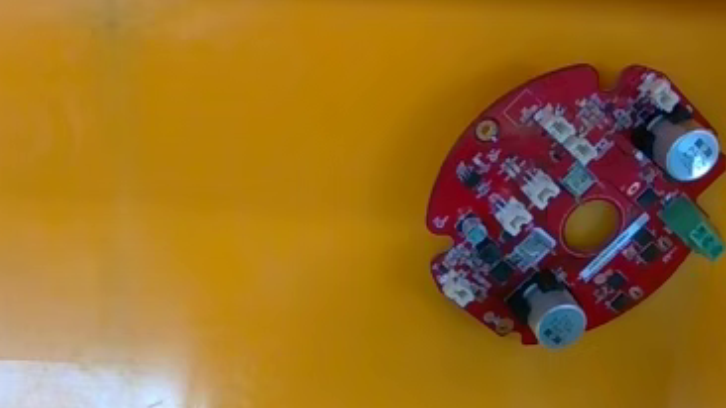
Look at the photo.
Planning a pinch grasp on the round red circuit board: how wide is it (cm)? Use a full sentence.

The round red circuit board is roughly 9 cm across.

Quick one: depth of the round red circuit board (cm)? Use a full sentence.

The camera is separated from the round red circuit board by 23 cm.

